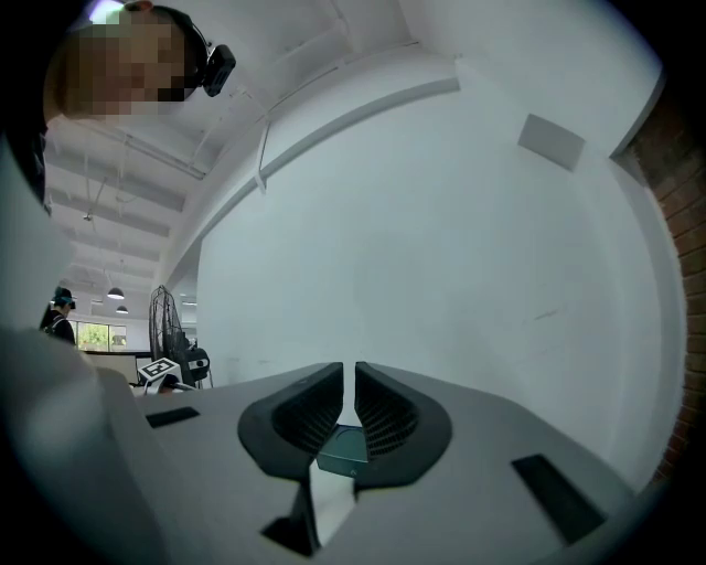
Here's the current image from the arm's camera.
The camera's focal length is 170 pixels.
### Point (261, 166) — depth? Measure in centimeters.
94.2

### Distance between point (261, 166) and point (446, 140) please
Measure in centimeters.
112.7

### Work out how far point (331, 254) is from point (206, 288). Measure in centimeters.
126.0

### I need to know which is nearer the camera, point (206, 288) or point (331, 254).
point (331, 254)

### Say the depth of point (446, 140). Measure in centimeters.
50.0

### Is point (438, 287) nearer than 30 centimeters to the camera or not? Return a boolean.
false

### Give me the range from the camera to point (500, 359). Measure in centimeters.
34.7

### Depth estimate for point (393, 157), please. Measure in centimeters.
58.8

